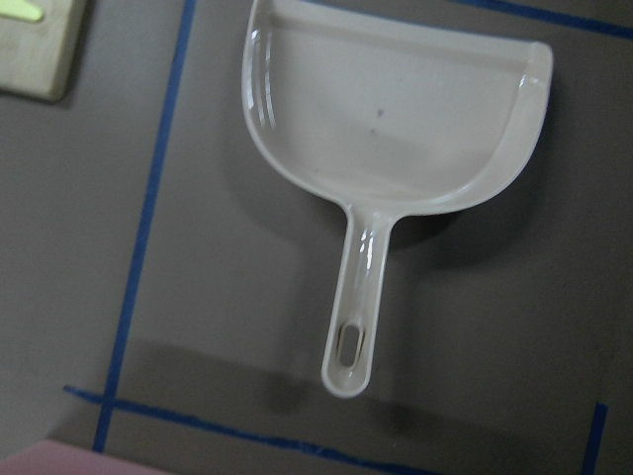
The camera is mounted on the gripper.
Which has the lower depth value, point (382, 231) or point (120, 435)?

Point (382, 231)

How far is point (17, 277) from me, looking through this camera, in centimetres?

37.9 centimeters

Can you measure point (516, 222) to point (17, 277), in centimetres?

41.1 centimeters

